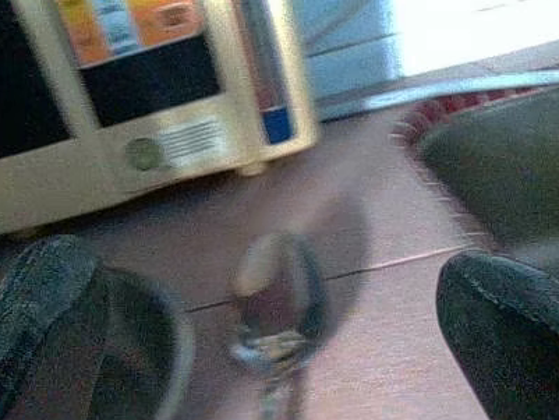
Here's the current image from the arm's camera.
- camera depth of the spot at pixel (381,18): 47.2 cm
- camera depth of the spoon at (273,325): 20.6 cm
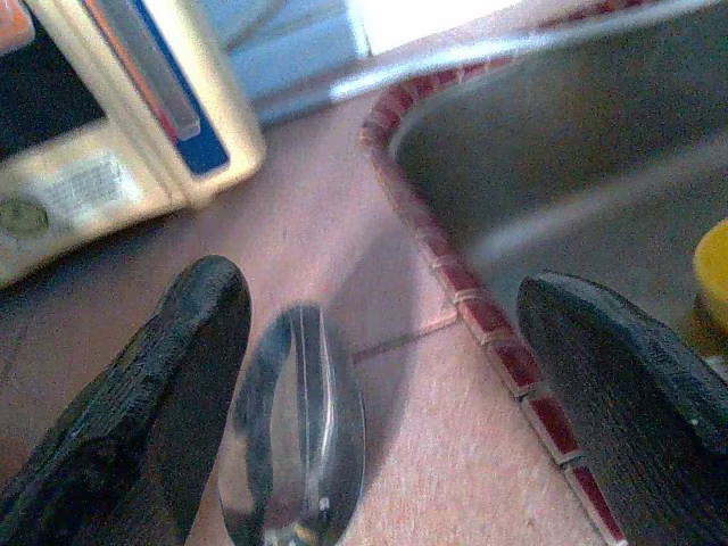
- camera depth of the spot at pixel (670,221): 34.6 cm
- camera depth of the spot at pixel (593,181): 35.8 cm
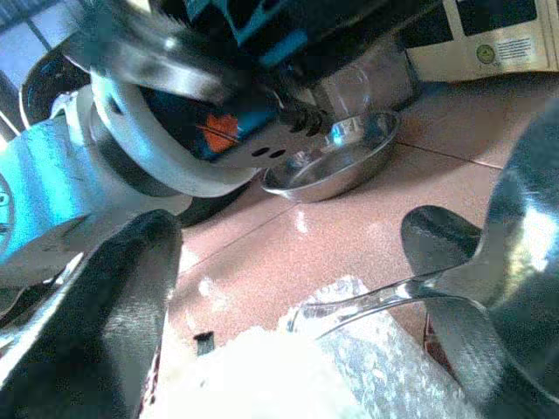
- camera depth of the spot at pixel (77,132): 11.5 cm
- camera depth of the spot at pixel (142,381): 6.9 cm
